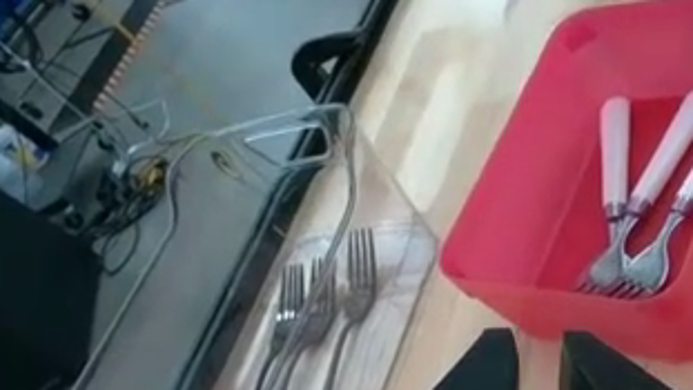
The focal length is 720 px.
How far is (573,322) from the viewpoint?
30.8 cm

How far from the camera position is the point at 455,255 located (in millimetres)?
349

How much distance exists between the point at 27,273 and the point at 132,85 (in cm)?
166.2

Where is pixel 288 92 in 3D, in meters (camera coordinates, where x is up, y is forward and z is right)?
(0.387, 2.854, -0.206)

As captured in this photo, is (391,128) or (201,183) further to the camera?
(201,183)

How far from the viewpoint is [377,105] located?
613 mm

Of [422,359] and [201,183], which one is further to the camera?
[201,183]

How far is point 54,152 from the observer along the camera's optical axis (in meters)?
3.59

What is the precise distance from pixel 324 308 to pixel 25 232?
93.55 inches

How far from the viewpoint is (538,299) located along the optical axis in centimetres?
30.3

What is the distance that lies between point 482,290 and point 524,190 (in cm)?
8.5

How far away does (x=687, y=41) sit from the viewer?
369mm

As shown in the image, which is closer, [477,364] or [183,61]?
[477,364]

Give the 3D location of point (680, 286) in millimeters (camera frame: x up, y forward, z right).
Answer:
(-35, 257, 127)

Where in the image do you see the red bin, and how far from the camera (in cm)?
(633,161), 39.1 cm

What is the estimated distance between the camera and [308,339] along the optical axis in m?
0.48

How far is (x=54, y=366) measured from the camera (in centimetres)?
236.9

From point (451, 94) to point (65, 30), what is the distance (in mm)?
4752
